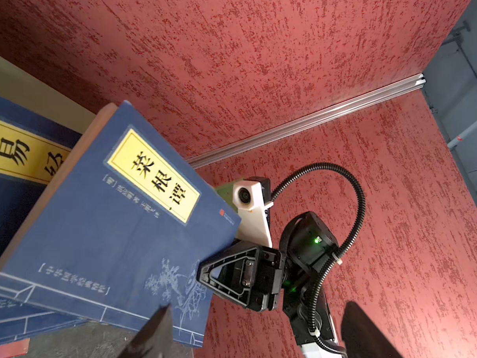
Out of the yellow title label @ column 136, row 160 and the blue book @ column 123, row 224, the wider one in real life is the blue book.
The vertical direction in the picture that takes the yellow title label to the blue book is down.
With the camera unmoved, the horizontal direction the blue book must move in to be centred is right.
